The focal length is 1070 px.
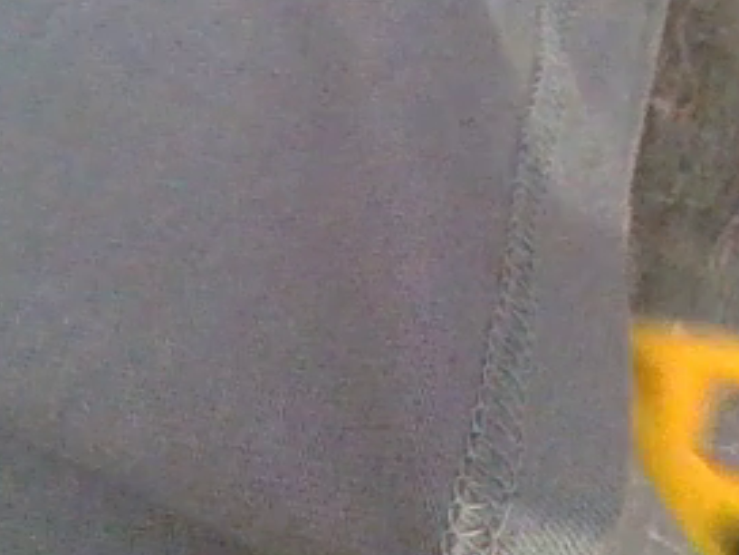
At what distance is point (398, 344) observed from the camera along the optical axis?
181 millimetres

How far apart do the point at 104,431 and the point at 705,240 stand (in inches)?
4.51

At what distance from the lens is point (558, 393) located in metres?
0.11

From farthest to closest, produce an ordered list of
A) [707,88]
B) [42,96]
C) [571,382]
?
[707,88], [42,96], [571,382]

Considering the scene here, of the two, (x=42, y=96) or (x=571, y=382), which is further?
(x=42, y=96)

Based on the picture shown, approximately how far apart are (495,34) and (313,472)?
0.266 ft

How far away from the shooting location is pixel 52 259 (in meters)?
0.17

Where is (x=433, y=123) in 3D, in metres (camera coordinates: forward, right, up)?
(0.182, 0.011, 0.026)

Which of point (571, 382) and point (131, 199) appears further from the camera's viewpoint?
point (131, 199)

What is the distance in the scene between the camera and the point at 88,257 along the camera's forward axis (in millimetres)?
173

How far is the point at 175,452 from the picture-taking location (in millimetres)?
176

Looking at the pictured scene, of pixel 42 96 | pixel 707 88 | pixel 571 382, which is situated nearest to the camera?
pixel 571 382

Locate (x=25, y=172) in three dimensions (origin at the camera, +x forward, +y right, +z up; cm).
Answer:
(17.1, -5.4, 1.6)

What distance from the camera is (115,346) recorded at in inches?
6.85

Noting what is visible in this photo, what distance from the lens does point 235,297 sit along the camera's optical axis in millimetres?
178

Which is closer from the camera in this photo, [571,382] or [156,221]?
[571,382]

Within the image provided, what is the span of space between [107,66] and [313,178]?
37 millimetres

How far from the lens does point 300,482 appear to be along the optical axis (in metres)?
0.18

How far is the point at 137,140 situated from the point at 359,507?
71 mm

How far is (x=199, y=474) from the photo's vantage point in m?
0.18

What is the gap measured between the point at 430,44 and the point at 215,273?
5.3 cm

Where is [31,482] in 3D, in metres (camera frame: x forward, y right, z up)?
(0.172, -0.053, -0.032)
